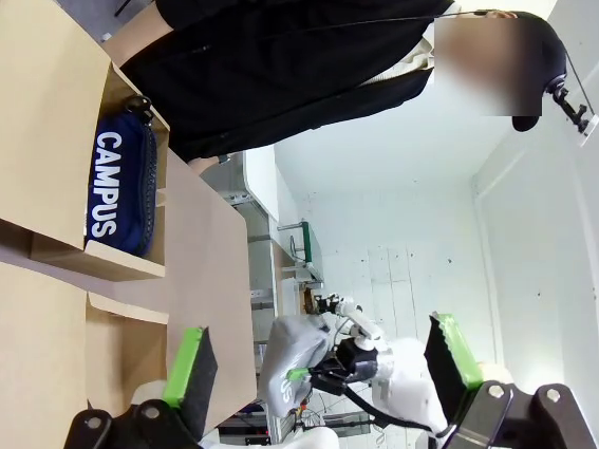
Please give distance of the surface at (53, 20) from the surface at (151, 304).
~0.47 m
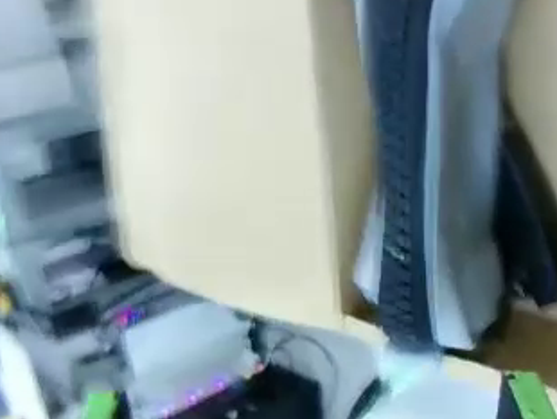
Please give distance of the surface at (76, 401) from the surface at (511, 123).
~1.93 m
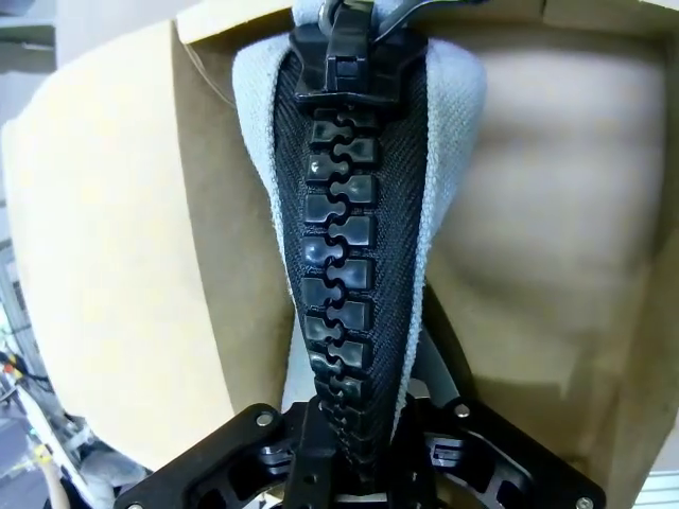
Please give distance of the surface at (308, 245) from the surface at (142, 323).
~0.13 m
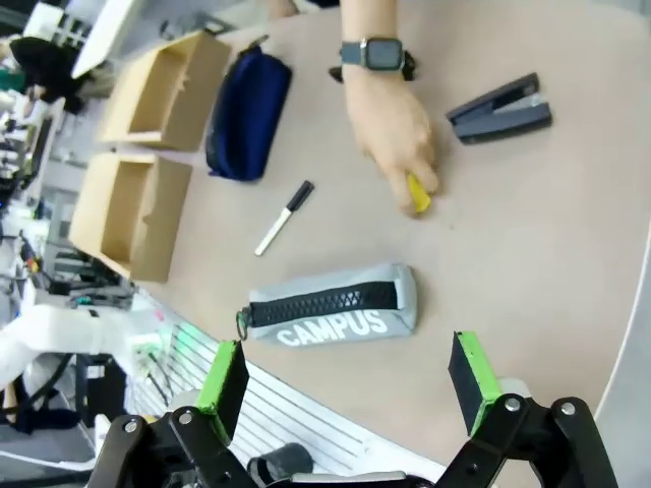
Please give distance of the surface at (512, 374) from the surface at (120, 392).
~2.39 m
